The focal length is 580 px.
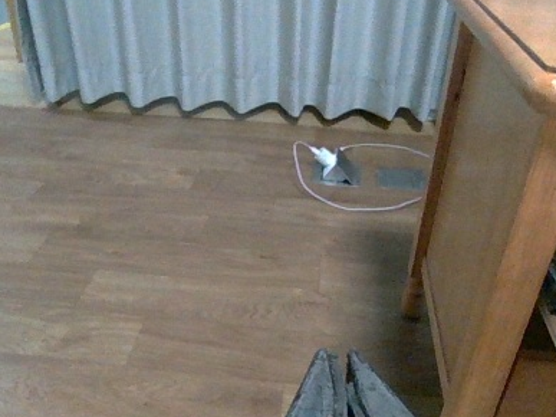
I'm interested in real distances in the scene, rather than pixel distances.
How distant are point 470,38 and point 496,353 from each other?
38.4 cm

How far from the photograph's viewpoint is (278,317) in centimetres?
96.8

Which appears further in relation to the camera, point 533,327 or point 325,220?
point 325,220

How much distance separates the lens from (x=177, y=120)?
1.745 meters

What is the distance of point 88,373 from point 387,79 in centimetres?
121.1

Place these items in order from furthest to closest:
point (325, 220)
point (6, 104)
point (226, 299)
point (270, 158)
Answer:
point (6, 104) → point (270, 158) → point (325, 220) → point (226, 299)

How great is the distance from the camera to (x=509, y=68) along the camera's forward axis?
425 mm

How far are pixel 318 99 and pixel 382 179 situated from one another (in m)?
0.407

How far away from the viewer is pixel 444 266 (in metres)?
0.731

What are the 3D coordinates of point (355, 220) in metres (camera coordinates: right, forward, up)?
(0.171, 1.267, -0.029)

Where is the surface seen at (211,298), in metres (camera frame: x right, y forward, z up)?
(-0.117, 1.003, -0.159)

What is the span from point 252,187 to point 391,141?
50.6 centimetres

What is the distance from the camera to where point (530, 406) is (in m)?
0.528

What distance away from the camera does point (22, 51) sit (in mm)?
1687

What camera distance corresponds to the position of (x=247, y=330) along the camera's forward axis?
3.070ft

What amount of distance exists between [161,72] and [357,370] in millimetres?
1732

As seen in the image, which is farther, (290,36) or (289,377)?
(290,36)

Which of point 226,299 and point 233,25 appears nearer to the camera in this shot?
point 226,299

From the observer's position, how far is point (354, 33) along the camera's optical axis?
1.637 meters

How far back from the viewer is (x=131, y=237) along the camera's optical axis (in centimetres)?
115.6

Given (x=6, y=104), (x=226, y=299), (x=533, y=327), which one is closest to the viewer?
(x=533, y=327)

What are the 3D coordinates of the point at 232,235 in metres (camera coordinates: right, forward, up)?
(-0.095, 1.186, -0.056)

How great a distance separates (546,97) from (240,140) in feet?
4.227
